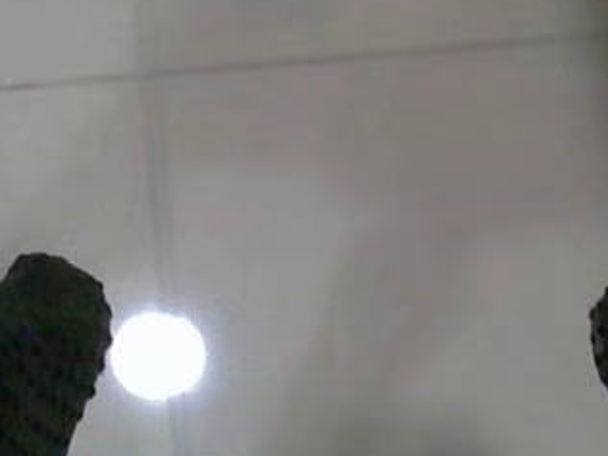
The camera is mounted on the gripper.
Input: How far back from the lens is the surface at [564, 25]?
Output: 32.2 in
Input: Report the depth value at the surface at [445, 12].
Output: 31.9 in
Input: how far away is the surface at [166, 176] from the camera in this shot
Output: 28.8 in
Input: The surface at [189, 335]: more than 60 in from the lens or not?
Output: No
